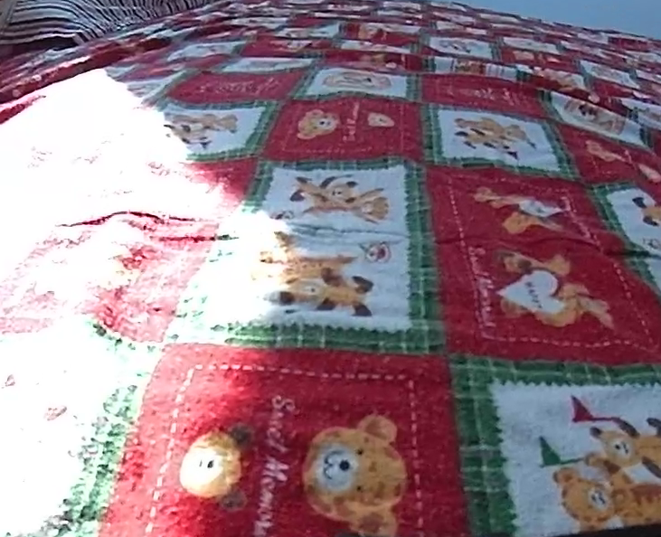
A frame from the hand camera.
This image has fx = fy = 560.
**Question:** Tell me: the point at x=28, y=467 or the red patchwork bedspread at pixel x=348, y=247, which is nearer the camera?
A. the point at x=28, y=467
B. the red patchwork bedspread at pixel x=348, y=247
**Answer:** A. the point at x=28, y=467

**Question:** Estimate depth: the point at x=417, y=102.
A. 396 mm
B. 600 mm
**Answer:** A. 396 mm

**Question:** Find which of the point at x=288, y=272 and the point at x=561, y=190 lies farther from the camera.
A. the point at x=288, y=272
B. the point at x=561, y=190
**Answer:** B. the point at x=561, y=190

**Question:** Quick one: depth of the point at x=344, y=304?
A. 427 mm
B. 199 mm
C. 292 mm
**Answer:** B. 199 mm

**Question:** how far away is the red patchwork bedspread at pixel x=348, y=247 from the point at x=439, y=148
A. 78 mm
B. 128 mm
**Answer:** B. 128 mm

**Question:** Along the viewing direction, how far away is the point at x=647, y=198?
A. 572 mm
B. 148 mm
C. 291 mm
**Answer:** C. 291 mm

